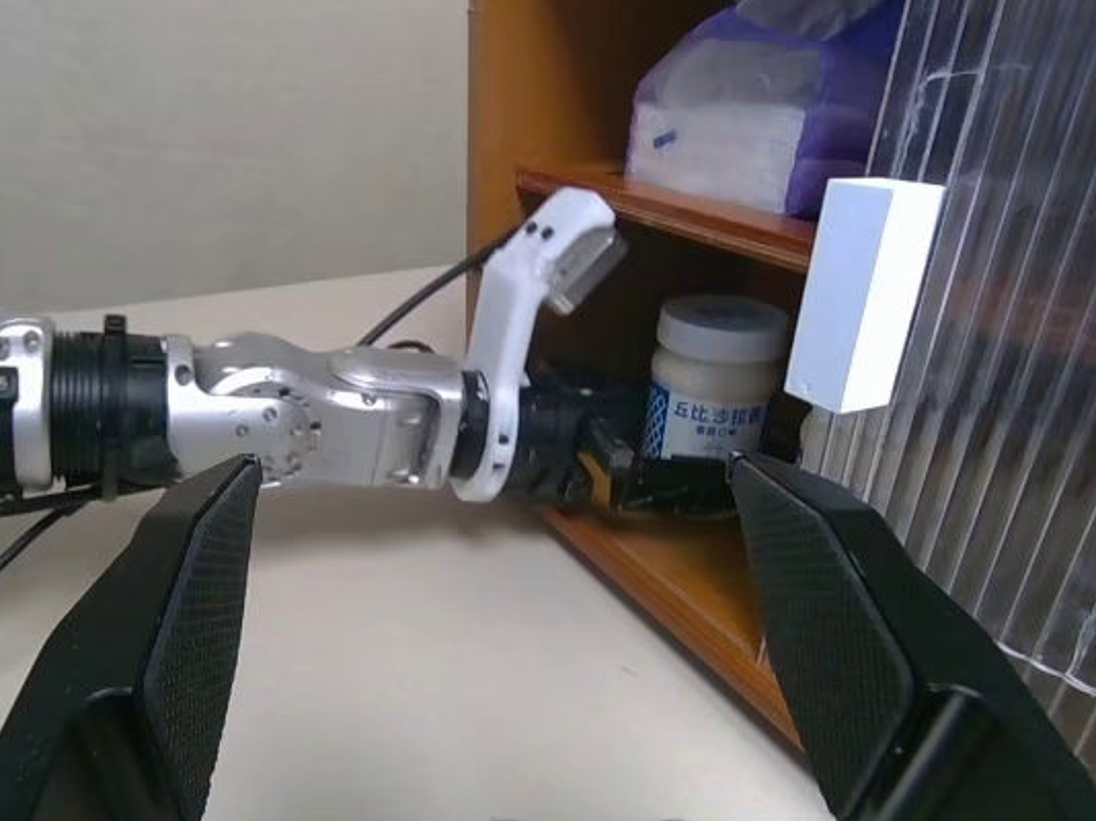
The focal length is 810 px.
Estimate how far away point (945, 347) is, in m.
0.182
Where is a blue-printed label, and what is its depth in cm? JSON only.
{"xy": [684, 425], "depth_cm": 31.0}
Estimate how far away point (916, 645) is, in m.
0.070
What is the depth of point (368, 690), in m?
0.283
